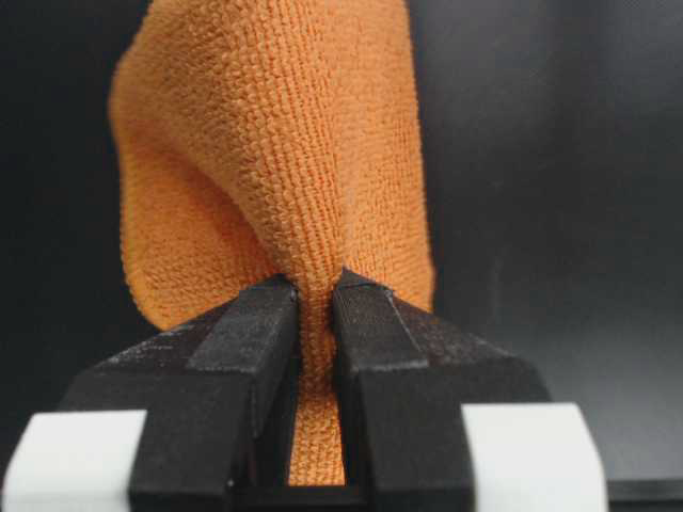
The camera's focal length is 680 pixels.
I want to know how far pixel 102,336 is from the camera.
24.9 cm.
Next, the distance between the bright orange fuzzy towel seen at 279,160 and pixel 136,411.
6.2 cm.
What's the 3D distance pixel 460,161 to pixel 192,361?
15.7 cm.
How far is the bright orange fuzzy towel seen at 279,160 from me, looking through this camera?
13.1 cm.
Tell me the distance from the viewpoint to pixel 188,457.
7.5 cm.
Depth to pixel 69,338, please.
25.1 cm.
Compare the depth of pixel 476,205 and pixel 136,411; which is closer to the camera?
Pixel 136,411.
